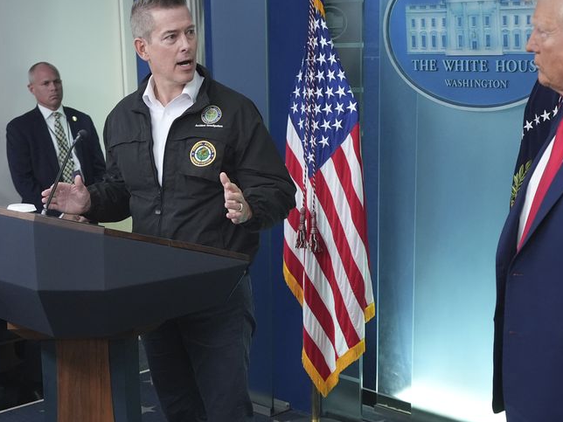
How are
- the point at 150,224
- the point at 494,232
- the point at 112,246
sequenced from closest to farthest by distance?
the point at 112,246 < the point at 150,224 < the point at 494,232

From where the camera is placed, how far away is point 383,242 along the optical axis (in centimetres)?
362

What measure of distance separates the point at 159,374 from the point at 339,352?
1.12 meters

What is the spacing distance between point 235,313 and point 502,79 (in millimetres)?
1440

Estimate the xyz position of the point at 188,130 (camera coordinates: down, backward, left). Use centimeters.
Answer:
(-22, -235, 26)

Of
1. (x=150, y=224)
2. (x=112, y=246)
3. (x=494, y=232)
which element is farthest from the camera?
(x=494, y=232)

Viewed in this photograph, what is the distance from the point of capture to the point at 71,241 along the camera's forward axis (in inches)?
64.7

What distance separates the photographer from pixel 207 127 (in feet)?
7.71

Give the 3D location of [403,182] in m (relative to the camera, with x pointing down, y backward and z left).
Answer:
(-0.12, -3.51, -0.51)

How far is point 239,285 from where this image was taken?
239 cm

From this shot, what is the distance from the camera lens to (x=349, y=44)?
141 inches

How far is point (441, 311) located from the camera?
347 cm

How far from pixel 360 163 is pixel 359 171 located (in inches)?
1.4

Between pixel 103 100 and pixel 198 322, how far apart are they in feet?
12.1

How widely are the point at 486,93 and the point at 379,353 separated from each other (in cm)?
124

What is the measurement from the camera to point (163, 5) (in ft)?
7.62

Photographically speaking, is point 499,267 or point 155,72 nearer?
point 499,267

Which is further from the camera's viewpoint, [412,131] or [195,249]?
[412,131]

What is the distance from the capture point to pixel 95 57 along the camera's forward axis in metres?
5.67

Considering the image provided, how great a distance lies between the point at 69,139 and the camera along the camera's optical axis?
17.2 ft

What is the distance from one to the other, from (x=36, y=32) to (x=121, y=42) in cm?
59

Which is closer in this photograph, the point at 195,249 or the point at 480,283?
the point at 195,249

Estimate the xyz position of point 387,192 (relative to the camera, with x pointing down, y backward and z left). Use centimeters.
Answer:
(-8, -358, -45)
